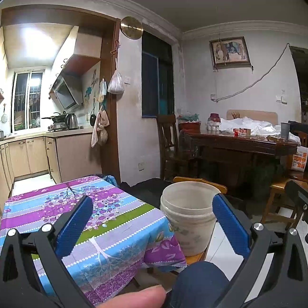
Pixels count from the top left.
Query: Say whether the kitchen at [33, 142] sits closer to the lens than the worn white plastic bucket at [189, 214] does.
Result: nope
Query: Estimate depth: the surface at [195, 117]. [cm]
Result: roughly 204.5 centimeters
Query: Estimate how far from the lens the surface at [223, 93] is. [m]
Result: roughly 1.831 meters
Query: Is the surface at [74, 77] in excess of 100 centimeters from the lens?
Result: yep
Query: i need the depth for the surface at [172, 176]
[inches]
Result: roughly 82.7 inches
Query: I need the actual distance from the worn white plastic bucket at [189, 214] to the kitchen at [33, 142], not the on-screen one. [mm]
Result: roughly 2906 millimeters
